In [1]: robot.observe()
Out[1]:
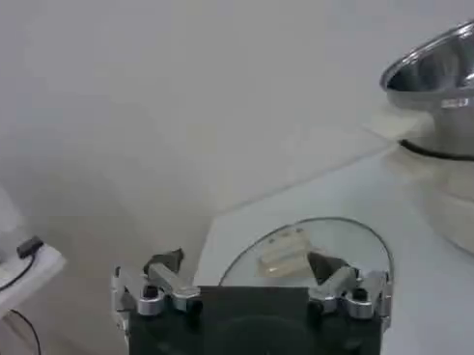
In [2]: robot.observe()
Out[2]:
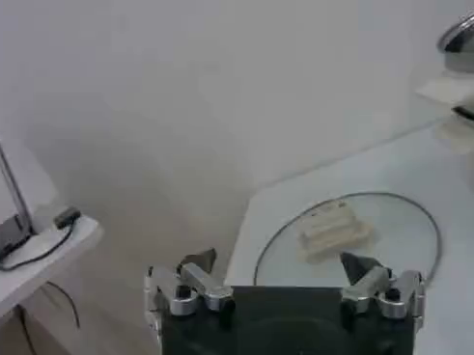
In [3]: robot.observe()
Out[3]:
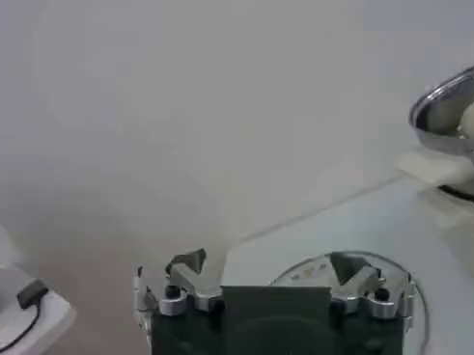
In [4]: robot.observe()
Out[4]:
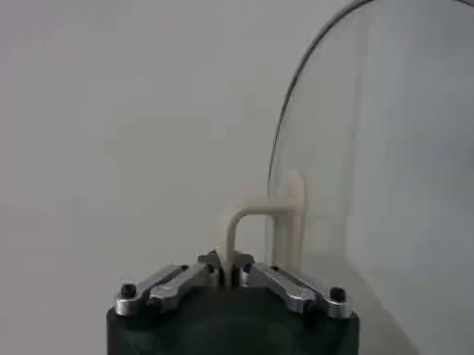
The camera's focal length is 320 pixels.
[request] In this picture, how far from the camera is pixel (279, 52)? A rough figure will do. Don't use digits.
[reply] four hundred eighty-two millimetres
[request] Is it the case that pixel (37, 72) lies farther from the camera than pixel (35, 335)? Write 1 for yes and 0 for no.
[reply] 0
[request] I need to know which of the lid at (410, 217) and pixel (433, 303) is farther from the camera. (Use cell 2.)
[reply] the lid at (410, 217)
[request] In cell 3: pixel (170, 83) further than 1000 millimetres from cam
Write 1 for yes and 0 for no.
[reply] 0
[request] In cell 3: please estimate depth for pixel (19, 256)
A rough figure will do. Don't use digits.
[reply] eight hundred ninety-seven millimetres
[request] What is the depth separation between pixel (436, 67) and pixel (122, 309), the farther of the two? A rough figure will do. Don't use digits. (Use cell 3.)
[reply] three hundred forty-three millimetres
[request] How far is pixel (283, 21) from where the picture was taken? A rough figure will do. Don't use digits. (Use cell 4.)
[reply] four hundred sixty-nine millimetres
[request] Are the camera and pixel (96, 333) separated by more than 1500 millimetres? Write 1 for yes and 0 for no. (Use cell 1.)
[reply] 0
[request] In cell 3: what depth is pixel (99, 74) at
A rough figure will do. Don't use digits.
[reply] six hundred eighty-one millimetres
